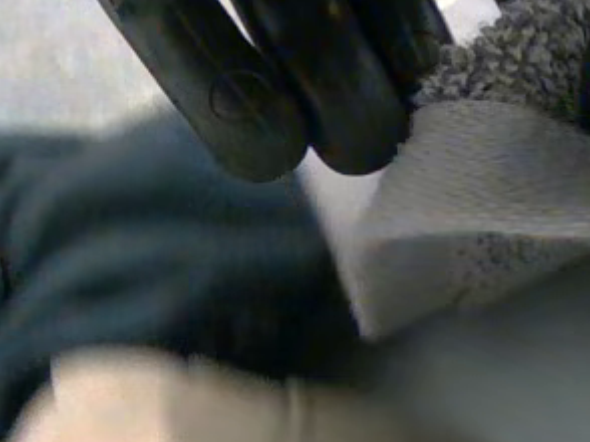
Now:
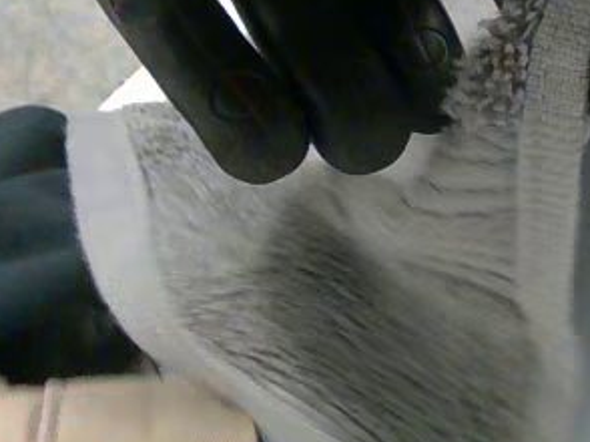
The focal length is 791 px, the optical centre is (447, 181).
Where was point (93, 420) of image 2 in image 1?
out of view
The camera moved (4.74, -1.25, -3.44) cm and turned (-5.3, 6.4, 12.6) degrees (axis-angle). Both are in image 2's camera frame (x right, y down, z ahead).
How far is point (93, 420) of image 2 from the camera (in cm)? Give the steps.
In image 1: out of view, so can't triangulate
Depth by eye ≈ 14.2 cm
